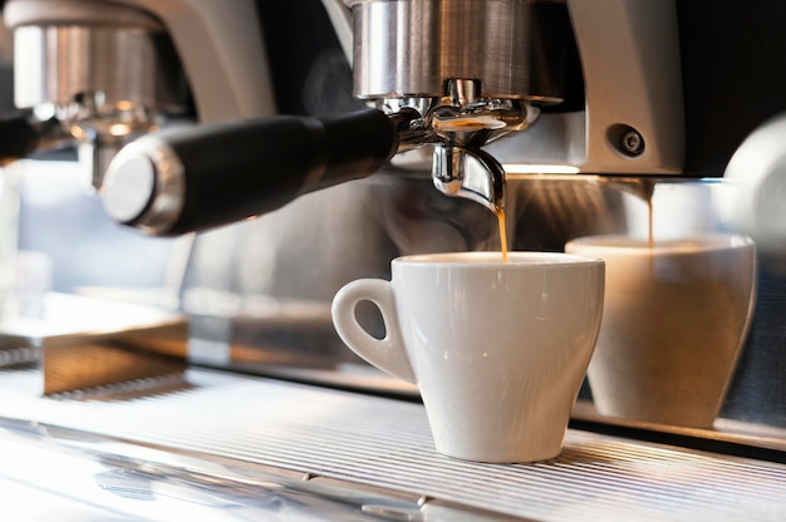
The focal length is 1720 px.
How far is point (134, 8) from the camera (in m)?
0.629
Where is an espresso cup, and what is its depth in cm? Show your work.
Pixel: (484, 345)
Endpoints: (333, 303), (584, 373)
Apparent size = √((584 - 333)² + (373 - 303)²) = 261 px
Actual size ≈ 7.8 cm
Depth = focal length · actual size / apparent size = 1720 · 7.8 / 261 = 51.4 cm
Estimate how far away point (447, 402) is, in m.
0.520
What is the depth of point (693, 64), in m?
0.549
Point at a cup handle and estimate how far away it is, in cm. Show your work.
Pixel: (362, 338)
Endpoints: (348, 284), (412, 383)
Apparent size = √((412 - 348)² + (383 - 284)²) = 118 px
Actual size ≈ 3.7 cm
Depth = focal length · actual size / apparent size = 1720 · 3.7 / 118 = 53.9 cm
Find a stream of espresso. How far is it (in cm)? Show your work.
Pixel: (502, 234)
Endpoints: (500, 208), (505, 261)
Apparent size = √((505 - 500)² + (261 - 208)²) = 53 px
Actual size ≈ 1.6 cm
Depth = focal length · actual size / apparent size = 1720 · 1.6 / 53 = 51.9 cm
